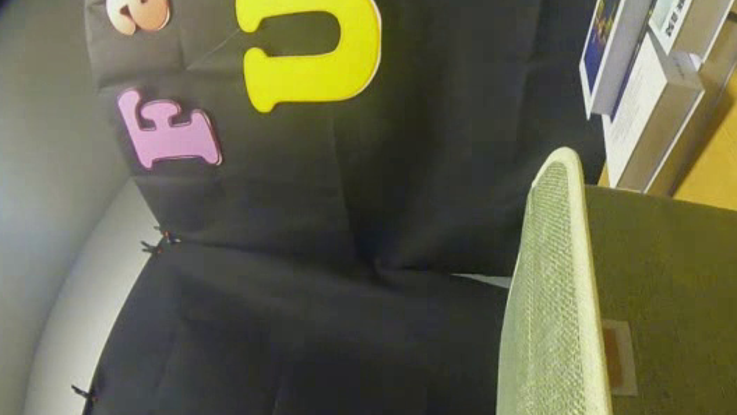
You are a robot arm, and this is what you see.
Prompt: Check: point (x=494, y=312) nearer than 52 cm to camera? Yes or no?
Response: No.

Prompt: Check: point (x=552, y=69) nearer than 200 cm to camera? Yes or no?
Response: Yes.

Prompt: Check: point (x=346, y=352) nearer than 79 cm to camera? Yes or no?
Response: No.

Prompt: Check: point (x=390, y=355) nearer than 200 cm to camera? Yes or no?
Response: Yes.

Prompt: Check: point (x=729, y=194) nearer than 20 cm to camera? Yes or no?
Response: No.

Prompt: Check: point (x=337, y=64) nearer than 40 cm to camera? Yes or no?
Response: No.

